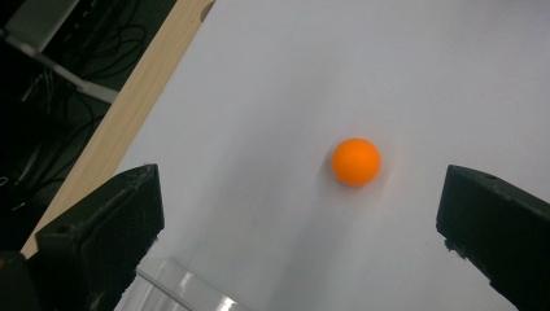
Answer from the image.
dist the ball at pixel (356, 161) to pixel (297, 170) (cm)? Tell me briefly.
Between the ball at pixel (356, 161) and pixel (297, 170), the distance is 6.8cm.

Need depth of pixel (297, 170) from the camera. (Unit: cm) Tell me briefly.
Looking through the camera, pixel (297, 170) is about 27.8cm away.

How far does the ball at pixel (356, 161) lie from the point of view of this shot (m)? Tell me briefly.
The depth of the ball at pixel (356, 161) is 0.225m.

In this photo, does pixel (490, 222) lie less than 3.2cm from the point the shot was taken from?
No

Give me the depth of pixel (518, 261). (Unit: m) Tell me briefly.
In camera coordinates, pixel (518, 261) has a depth of 0.064m.

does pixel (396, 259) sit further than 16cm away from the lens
Yes

